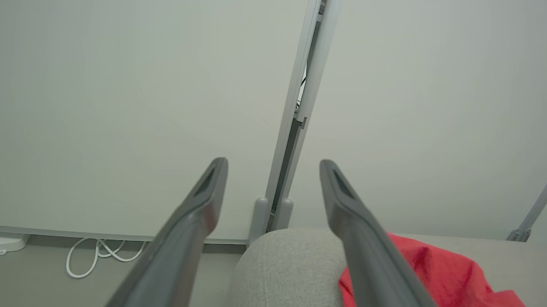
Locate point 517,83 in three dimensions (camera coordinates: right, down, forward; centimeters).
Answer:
(77.2, -22.3, 69.4)

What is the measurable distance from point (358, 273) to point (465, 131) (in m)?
0.90

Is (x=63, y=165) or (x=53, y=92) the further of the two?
(x=63, y=165)

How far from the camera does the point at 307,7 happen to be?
53.1 cm

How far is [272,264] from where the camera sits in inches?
13.76

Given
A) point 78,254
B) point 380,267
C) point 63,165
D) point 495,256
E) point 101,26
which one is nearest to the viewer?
point 380,267

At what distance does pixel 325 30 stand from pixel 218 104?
0.31m

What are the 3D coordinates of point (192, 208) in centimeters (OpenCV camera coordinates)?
(-2.6, 1.8, 7.6)

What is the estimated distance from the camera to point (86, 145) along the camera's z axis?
560 mm

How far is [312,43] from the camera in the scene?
575 millimetres

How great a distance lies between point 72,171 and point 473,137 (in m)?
1.19

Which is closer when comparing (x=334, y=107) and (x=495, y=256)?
(x=495, y=256)

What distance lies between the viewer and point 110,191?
613mm

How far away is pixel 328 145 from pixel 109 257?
0.72 m

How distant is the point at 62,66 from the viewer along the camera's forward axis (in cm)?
49.1

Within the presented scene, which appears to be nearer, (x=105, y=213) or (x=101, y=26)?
(x=101, y=26)

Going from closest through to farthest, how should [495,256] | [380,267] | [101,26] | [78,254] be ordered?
[380,267] → [495,256] → [101,26] → [78,254]

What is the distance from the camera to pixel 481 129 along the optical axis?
2.433 ft

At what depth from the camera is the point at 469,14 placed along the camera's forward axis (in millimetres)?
587

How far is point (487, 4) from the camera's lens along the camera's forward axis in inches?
22.95

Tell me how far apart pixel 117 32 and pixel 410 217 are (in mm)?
1033

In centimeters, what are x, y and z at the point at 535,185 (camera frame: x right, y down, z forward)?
(108.9, 13.4, 90.1)

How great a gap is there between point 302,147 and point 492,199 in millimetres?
839
